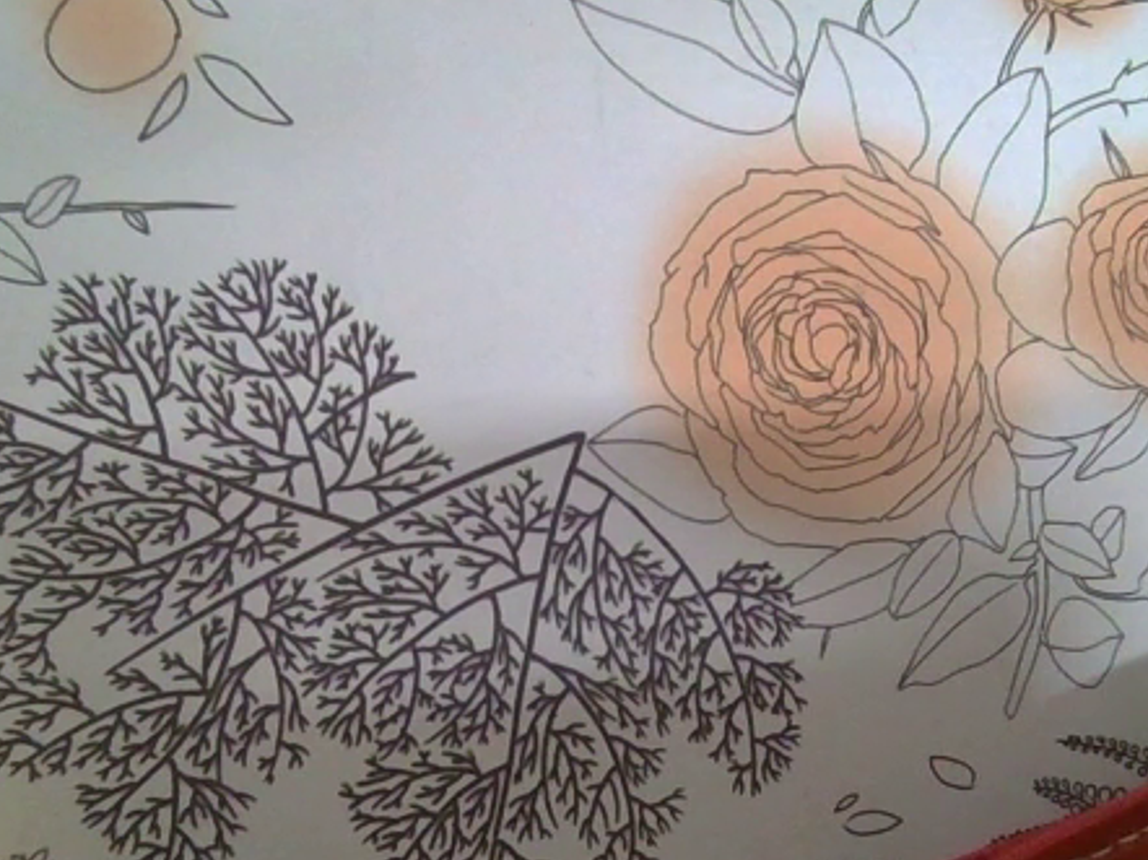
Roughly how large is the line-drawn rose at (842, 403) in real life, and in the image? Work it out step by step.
Real size ≈ 3.9 cm
Edge pixels: (802, 171), (865, 535)
Apparent size = sqrt((865 - 802)^2 + (535 - 171)^2) = 369 px
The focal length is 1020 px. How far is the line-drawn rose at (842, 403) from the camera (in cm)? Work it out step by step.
Depth = focal length * real size / apparent size = 1020 * 3.9 / 369 = 10.8 cm
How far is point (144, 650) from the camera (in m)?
0.094
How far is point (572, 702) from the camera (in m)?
0.100
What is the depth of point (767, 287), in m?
0.105
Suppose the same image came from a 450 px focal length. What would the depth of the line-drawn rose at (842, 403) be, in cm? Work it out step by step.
Depth = focal length * real size / apparent size = 450 * 3.9 / 369 = 4.8 cm
